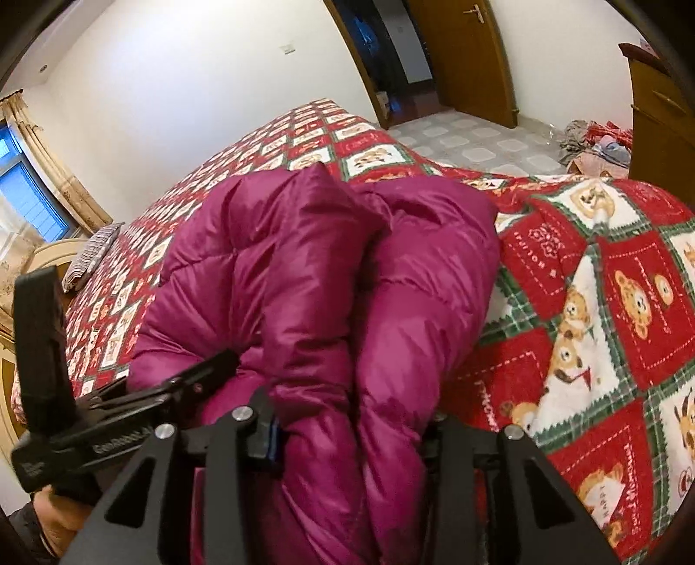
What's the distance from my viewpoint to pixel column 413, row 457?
2.6 inches
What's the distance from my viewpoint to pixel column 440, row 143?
54.6 inches
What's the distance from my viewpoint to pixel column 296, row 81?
52.8 inches
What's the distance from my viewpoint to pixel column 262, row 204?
4.7 inches
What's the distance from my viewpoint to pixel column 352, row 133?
15.2 inches
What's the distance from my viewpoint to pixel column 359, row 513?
2.3 inches
